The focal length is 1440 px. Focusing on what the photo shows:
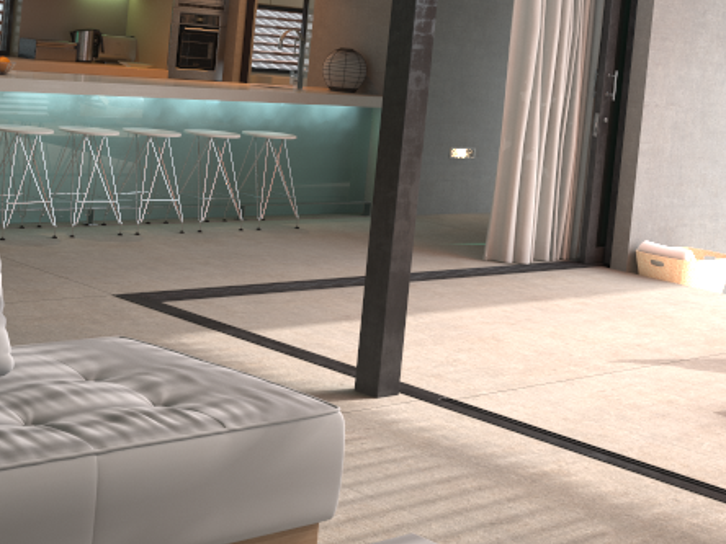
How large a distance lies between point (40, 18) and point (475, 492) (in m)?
8.03

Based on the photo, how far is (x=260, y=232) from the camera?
9.48 metres

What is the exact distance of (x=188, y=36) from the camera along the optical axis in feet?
39.0

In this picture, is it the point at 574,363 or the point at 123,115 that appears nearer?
the point at 574,363

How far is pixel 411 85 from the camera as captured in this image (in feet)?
17.7

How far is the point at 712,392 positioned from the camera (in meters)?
6.35

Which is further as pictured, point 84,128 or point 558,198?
point 558,198

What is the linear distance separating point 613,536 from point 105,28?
28.5 ft

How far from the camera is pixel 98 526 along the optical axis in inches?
130

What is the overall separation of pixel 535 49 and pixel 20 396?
600 cm

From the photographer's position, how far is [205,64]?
12.1 meters

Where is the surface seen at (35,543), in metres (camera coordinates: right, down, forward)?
(-0.70, 0.58, 3.18)

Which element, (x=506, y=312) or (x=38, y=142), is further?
(x=38, y=142)

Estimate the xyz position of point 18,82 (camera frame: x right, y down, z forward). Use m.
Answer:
(-2.05, -1.12, 8.47)

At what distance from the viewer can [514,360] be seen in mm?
6580

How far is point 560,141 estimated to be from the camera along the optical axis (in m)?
9.43

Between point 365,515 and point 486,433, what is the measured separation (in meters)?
1.09

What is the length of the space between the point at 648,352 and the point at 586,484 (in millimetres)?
2389

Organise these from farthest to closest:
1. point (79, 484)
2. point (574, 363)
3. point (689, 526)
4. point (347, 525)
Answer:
point (574, 363), point (689, 526), point (347, 525), point (79, 484)

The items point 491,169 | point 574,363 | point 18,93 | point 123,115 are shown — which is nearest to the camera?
point 574,363

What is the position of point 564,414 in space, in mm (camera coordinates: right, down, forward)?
(776, 538, 5724)

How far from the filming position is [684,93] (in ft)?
31.7

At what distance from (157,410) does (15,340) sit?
2448 mm
